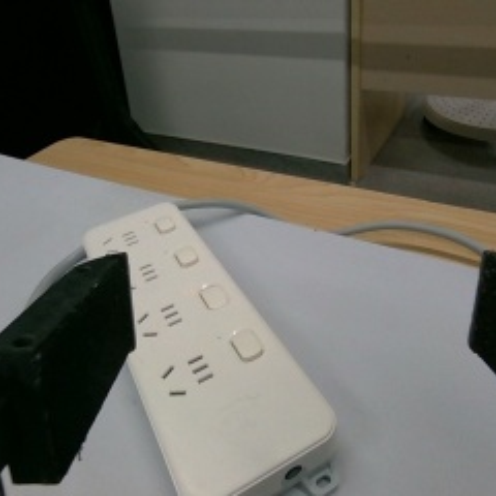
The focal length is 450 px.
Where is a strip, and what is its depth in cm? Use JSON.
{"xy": [209, 350], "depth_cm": 22.1}
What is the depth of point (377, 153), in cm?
168.1
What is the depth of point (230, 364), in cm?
21.3
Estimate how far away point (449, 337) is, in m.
0.25
